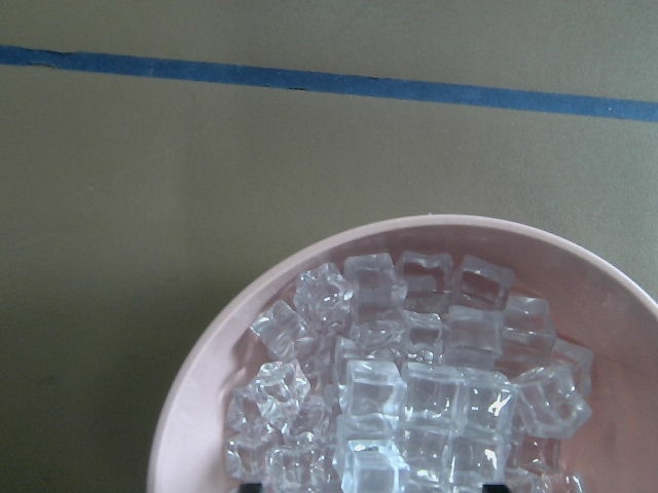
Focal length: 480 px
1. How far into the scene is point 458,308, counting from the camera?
0.209 m
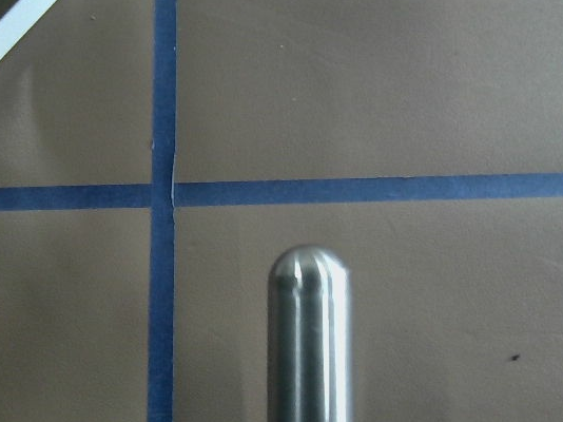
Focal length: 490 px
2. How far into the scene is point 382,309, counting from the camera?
0.190 m
